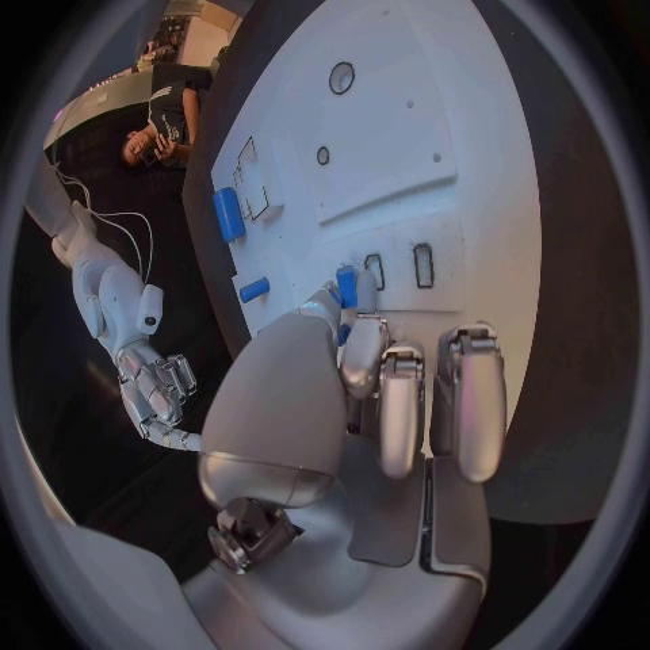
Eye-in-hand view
the spot at <260, 274> observed depth:
234 mm.
farther from camera (the spot at <248, 271> vs the spot at <401, 232>):
The spot at <248, 271>.
sensor-to-spot at <289, 264> distance:
197 mm.
the spot at <447, 144> distance from viewpoint:
73 mm.
the spot at <297, 243> observed depth:
179 mm.
estimated depth of the spot at <232, 153>:
192 mm.
